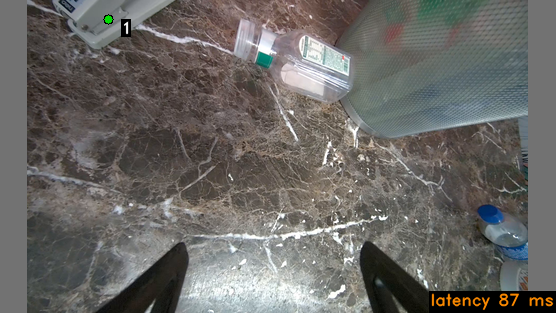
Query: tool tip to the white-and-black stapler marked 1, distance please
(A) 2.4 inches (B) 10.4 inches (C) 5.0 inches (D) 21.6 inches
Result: B
